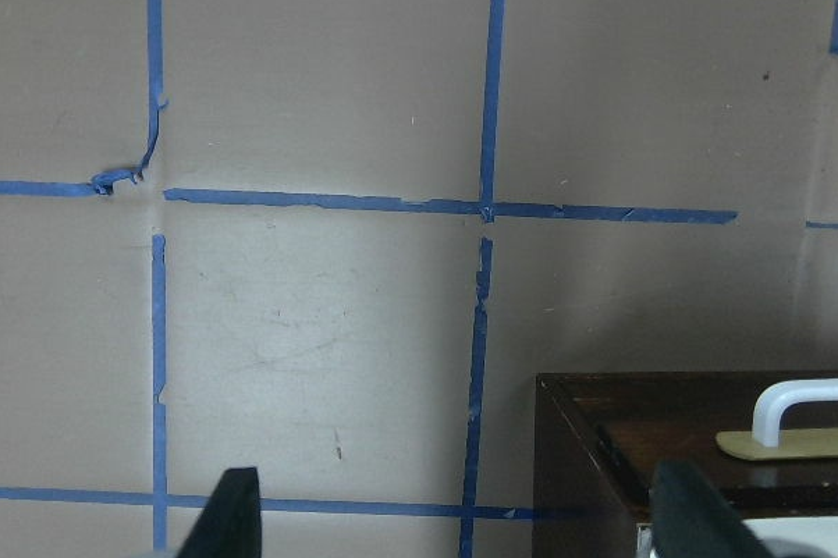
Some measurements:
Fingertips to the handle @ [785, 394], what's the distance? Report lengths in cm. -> 26 cm.
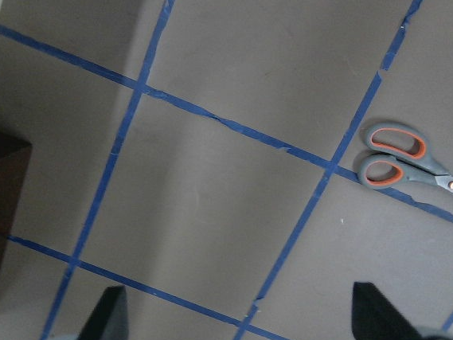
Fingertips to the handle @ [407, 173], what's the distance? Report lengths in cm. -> 34 cm.
